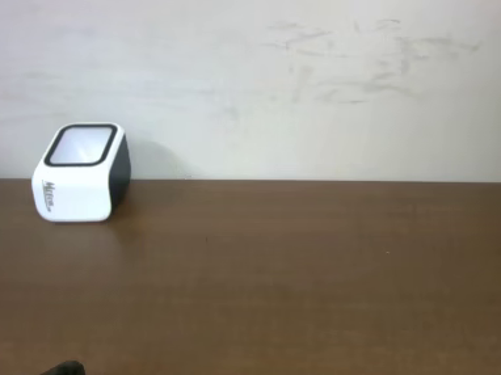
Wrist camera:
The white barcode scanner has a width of 0.114 m.
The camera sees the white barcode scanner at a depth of 0.491 m.
